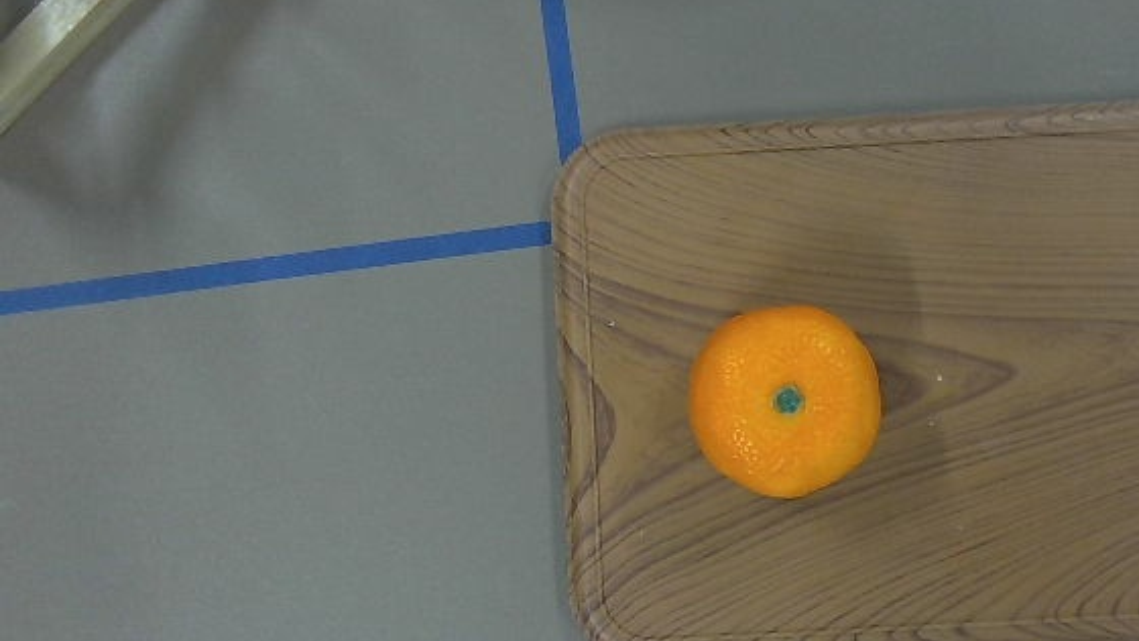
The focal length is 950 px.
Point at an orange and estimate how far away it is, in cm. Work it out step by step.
Location: (784, 405)
Edge pixels: (786, 306), (786, 497)
Apparent size = 497 - 306 = 191 px
Actual size ~ 6.7 cm
Distance from the camera = focal length * actual size / apparent size = 950 * 6.7 / 191 = 33.3 cm
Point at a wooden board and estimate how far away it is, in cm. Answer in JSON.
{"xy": [1064, 281], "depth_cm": 38.4}
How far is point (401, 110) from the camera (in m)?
0.404
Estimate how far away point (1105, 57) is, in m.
0.398
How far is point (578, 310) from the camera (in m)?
0.386
